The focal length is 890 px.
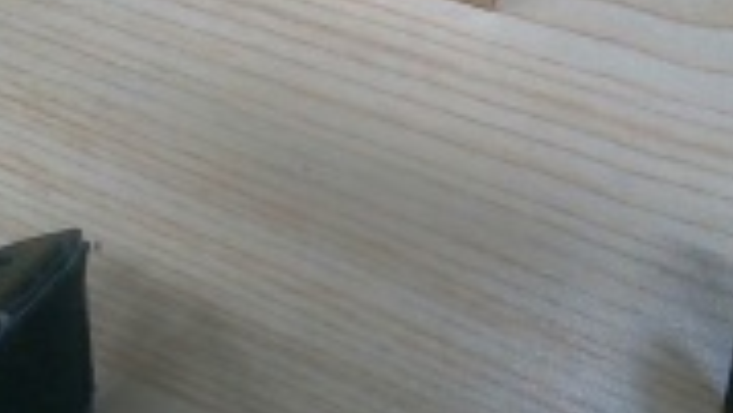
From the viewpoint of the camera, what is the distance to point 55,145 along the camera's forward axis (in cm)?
12.2

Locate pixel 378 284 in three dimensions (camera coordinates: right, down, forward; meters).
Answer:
(0.001, 0.010, 0.112)

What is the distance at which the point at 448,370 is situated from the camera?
0.11 m

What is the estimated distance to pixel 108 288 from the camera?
111 millimetres

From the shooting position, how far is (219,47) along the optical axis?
131 mm

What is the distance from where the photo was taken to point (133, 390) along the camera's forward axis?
10.4 centimetres

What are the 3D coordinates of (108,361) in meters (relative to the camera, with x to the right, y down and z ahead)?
(-0.031, 0.019, 0.106)

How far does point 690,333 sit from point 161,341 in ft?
0.21

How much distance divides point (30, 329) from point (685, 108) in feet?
0.31

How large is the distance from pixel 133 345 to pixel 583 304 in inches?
2.20

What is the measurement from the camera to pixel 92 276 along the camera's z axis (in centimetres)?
11.2

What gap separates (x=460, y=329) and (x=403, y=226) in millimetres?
16

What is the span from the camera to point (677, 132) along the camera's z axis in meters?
0.13

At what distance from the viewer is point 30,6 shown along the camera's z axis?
0.440ft

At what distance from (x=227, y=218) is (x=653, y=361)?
56mm

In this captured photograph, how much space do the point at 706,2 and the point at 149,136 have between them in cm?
8.6

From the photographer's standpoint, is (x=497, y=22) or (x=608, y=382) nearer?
(x=608, y=382)

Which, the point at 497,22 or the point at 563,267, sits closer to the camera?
the point at 563,267

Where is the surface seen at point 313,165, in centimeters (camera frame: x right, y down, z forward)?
(-0.7, -0.5, 12.1)

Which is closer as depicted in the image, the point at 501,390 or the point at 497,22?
the point at 501,390

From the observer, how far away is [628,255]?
116 millimetres
